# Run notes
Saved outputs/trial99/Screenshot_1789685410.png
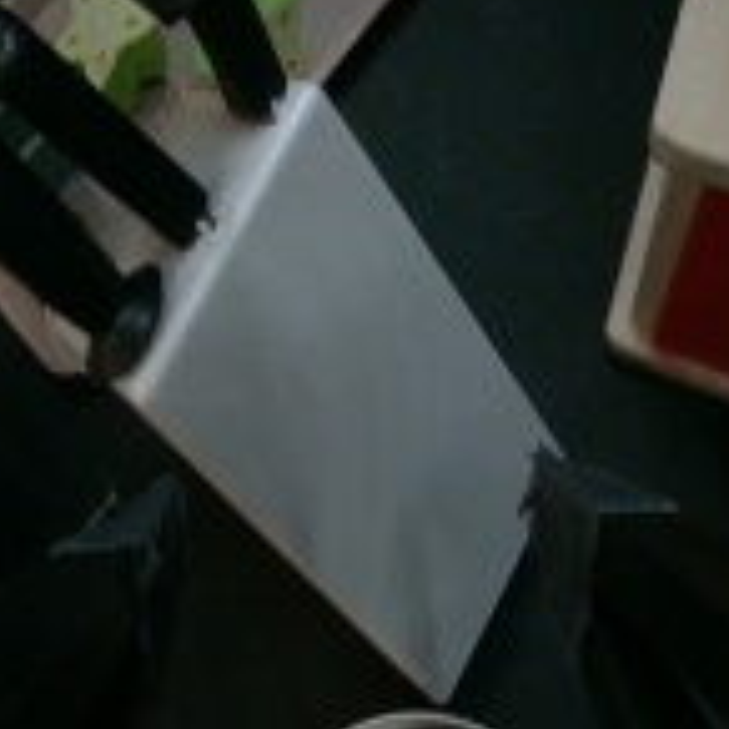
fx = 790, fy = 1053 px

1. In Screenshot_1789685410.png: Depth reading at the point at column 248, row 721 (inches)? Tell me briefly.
10.5 inches from the camera.
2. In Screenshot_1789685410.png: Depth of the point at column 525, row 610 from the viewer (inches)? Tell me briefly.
Roughly 10.3 inches from the viewpoint.
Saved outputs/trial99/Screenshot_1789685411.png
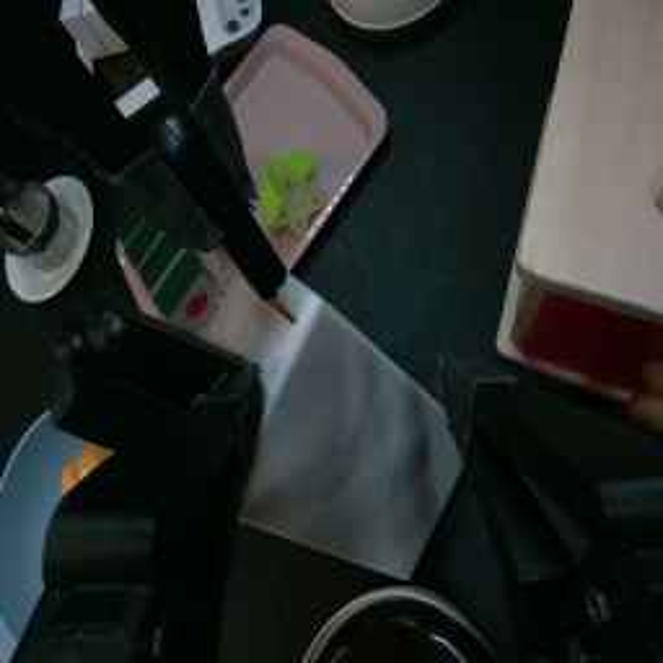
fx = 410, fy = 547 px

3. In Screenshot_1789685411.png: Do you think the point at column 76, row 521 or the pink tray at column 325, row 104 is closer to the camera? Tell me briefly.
The point at column 76, row 521, I think.
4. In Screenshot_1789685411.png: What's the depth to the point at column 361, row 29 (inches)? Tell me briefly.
Roughly 13.0 inches from the viewpoint.
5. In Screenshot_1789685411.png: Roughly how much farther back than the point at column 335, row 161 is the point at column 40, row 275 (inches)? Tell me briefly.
About 2.5 inches further away.
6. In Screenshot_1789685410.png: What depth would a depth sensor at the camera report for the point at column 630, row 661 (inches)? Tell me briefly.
Its depth is about 4.7 inches.
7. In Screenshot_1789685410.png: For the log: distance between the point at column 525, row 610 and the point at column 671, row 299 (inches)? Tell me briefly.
About 3.5 inches, straight-line.
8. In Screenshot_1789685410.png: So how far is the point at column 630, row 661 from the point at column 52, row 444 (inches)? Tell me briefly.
9.9 inches
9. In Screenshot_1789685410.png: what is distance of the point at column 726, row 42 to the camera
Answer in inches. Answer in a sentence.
The camera is 7.6 inches from the point at column 726, row 42.
